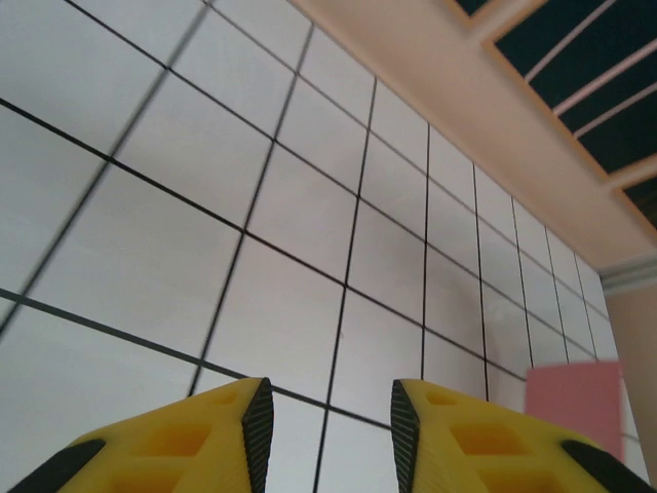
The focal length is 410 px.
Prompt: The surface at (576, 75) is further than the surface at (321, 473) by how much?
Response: 24 centimeters

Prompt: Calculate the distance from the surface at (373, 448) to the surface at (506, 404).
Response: 20 centimeters

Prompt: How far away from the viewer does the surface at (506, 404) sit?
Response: 43 centimeters

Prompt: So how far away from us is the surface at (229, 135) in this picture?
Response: 33 centimeters

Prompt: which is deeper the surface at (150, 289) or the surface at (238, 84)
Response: the surface at (238, 84)

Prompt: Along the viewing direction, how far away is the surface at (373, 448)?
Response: 30 centimeters

